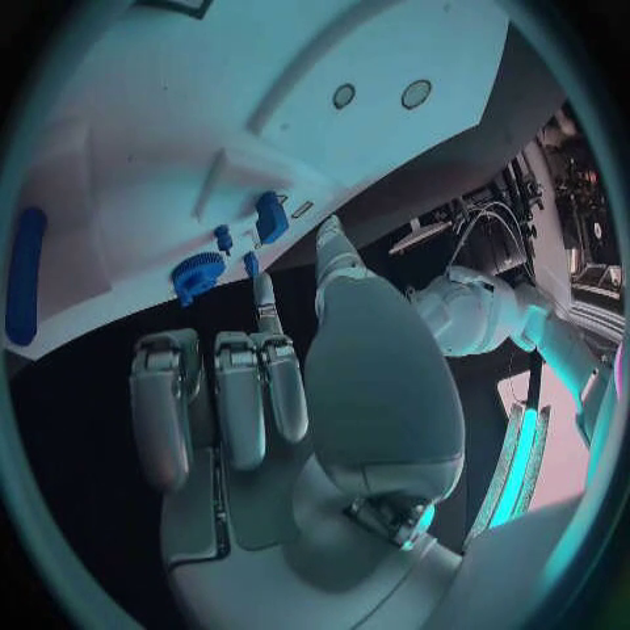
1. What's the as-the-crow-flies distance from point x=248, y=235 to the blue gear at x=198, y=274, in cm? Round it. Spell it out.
seven centimetres
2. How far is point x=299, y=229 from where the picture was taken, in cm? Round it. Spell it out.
twenty-two centimetres
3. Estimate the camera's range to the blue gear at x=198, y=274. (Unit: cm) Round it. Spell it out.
seventeen centimetres
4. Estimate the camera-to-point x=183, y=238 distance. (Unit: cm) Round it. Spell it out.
twelve centimetres
